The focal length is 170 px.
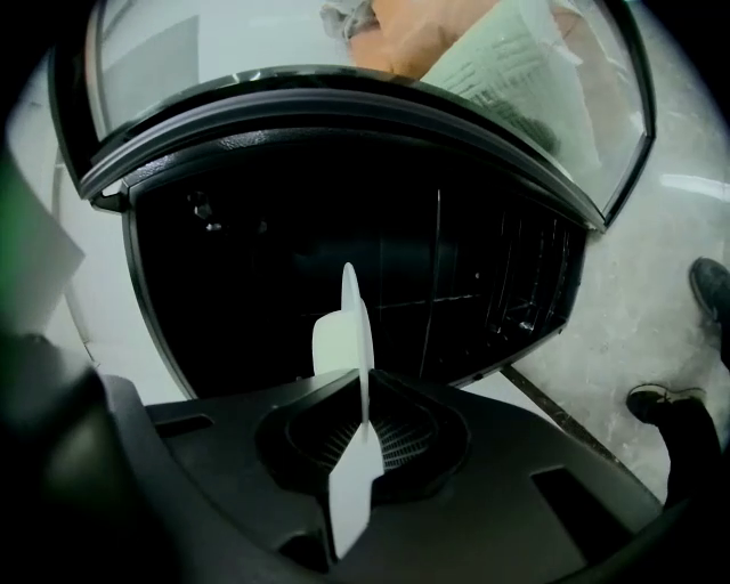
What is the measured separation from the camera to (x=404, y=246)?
1.502ft

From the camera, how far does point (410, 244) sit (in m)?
0.458

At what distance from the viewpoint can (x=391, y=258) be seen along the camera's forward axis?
1.517 feet

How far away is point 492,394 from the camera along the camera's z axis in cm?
46.3

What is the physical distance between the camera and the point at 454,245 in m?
0.498

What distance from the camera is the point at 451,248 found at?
49.8 cm

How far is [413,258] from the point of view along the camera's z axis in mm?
475

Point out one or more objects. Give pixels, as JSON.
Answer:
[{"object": "plate", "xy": [341, 332]}]

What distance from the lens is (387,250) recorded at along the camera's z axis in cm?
45.2
